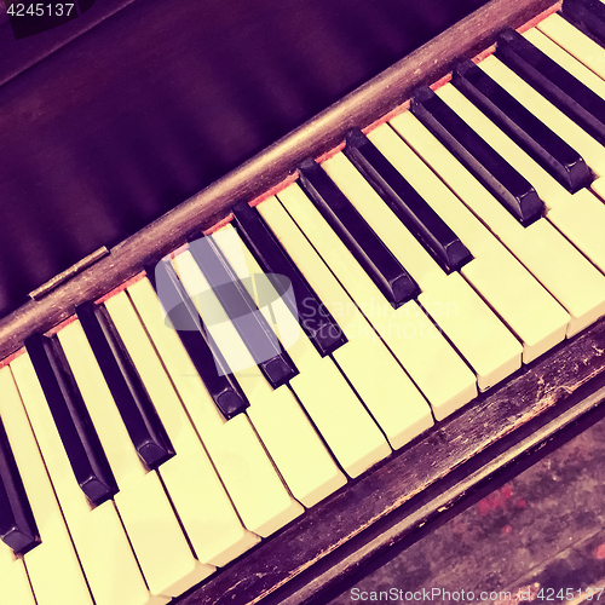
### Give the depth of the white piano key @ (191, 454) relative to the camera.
0.370 meters.

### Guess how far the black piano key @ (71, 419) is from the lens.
0.385 meters.

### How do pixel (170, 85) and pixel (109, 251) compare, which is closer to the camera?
Pixel (170, 85).

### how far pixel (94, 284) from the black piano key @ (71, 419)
0.075 meters.

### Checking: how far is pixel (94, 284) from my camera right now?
0.410 meters.

